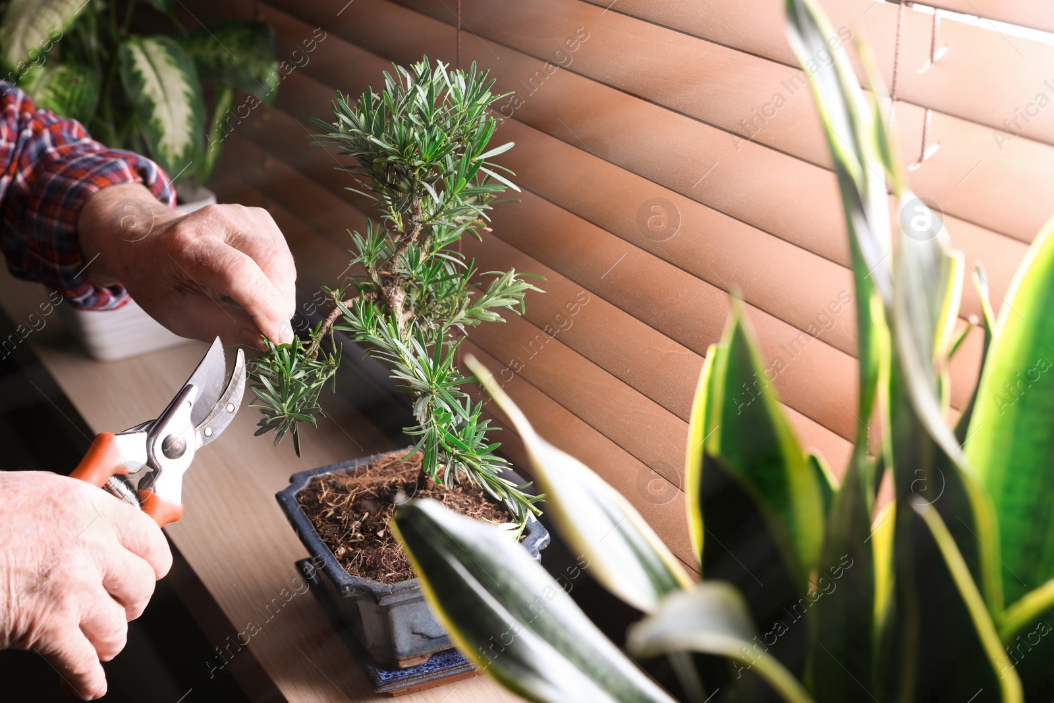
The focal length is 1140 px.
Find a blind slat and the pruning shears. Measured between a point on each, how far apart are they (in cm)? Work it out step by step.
Blind slat: at (630, 295), depth: about 75.0 cm
Pruning shears: at (166, 441), depth: about 70.6 cm
Gap across the image: about 30.5 cm
Depth gap = 75.0 - 70.6 = 4.4 cm
Total distance = sqrt(gap across the image^2 + depth gap^2) = sqrt(30.5^2 + 4.4^2) = 30.8 cm
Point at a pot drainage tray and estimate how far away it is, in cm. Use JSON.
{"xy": [389, 674], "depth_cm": 73.2}
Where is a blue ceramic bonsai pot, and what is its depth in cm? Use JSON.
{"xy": [372, 600], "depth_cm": 69.7}
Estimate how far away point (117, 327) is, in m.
1.102
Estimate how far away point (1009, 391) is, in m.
0.499
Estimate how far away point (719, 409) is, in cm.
54.0
